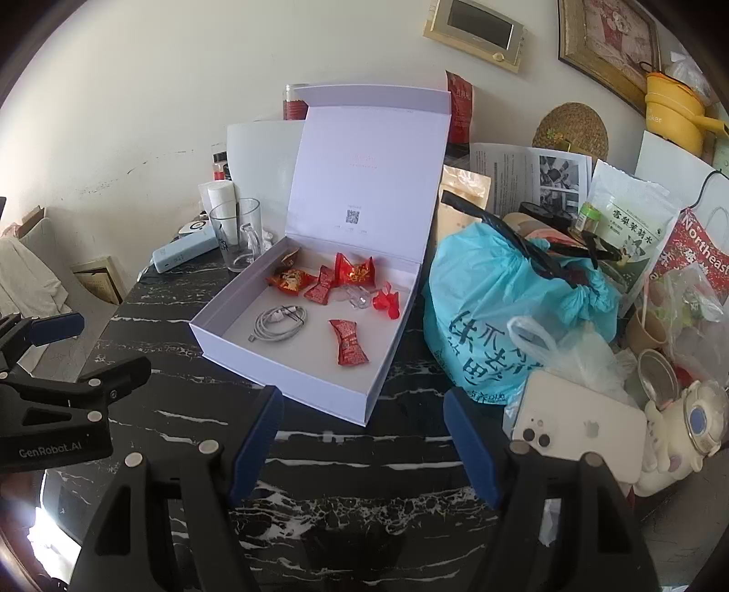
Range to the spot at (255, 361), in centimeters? 26.8 centimeters.
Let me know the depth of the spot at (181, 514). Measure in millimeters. 177 millimeters.
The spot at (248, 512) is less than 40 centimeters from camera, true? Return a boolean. True
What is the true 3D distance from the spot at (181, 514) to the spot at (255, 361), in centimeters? 18.5 centimeters.
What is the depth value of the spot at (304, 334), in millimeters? 357 millimeters.
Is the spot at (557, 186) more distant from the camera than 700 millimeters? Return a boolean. False
